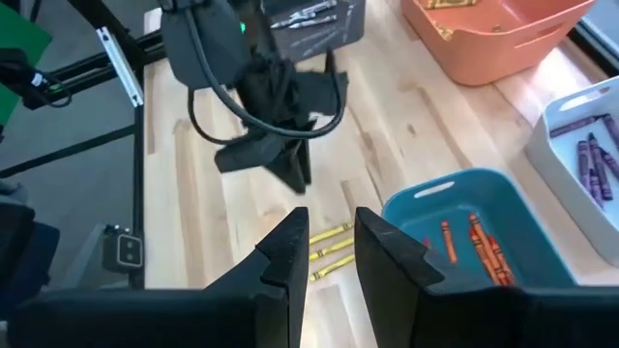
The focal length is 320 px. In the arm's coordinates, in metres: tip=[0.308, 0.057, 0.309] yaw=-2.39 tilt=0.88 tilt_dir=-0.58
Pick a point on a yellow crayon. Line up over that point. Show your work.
Yellow crayon: at (319, 252)
Going straight down, the gripper lands at: (388, 306)
Gap right in the image ≈ -0.082 m
Gap up in the image ≈ 0.067 m
Image right, in the arm's axes = (cos(yaw), sin(yaw)) = (cos(-2.39), sin(-2.39)) = (-0.731, -0.683)
Image up, in the arm's axes = (-sin(yaw), cos(yaw)) = (0.683, -0.731)
Move = gap right × image right + gap up × image up = -0.082 × (-0.731, -0.683) + 0.067 × (0.683, -0.731) = (0.106, 0.007) m
New position = tip + move = (0.308, 0.057) + (0.106, 0.007) = (0.414, 0.064) m
Length of the move = √(0.106² + 0.007²) = 0.106 m
Lined up before moving (within 0.02 m)? 0.106 ≥ 0.02, so no
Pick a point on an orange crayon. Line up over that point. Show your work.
Orange crayon: at (443, 223)
Going straight down, the gripper lands at: (388, 306)
Gap right in the image ≈ 0.080 m
Gap up in the image ≈ 0.094 m
Image right, in the arm's axes = (cos(yaw), sin(yaw)) = (cos(-2.39), sin(-2.39)) = (-0.731, -0.683)
Image up, in the arm's axes = (-sin(yaw), cos(yaw)) = (0.683, -0.731)
Move = gap right × image right + gap up × image up = 0.080 × (-0.731, -0.683) + 0.094 × (0.683, -0.731) = (0.006, -0.123) m
New position = tip + move = (0.308, 0.057) + (0.006, -0.123) = (0.314, -0.066) m
Length of the move = √(0.006² + (-0.123)²) = 0.123 m
Lined up before moving (within 0.02 m)? 0.123 ≥ 0.02, so no
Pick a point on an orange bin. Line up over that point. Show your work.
Orange bin: at (488, 39)
Going straight down, the gripper lands at: (388, 306)
Gap right in the image ≈ 0.158 m
Gap up in the image ≈ 0.282 m
Image right, in the arm's axes = (cos(yaw), sin(yaw)) = (cos(-2.39), sin(-2.39)) = (-0.731, -0.683)
Image up, in the arm's axes = (-sin(yaw), cos(yaw)) = (0.683, -0.731)
Move = gap right × image right + gap up × image up = 0.158 × (-0.731, -0.683) + 0.282 × (0.683, -0.731) = (0.077, -0.314) m
New position = tip + move = (0.308, 0.057) + (0.077, -0.314) = (0.385, -0.257) m
Length of the move = √(0.077² + (-0.314)²) = 0.323 m
Lined up before moving (within 0.02 m)? 0.323 ≥ 0.02, so no
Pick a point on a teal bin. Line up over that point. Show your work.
Teal bin: at (476, 191)
Going straight down, the gripper lands at: (388, 306)
Gap right in the image ≈ 0.118 m
Gap up in the image ≈ 0.119 m
Image right, in the arm's axes = (cos(yaw), sin(yaw)) = (cos(-2.39), sin(-2.39)) = (-0.731, -0.683)
Image up, in the arm's axes = (-sin(yaw), cos(yaw)) = (0.683, -0.731)
Move = gap right × image right + gap up × image up = 0.118 × (-0.731, -0.683) + 0.119 × (0.683, -0.731) = (-0.005, -0.168) m
New position = tip + move = (0.308, 0.057) + (-0.005, -0.168) = (0.303, -0.111) m
Length of the move = √((-0.005)² + (-0.168)²) = 0.168 m
Lined up before moving (within 0.02 m)? 0.168 ≥ 0.02, so no
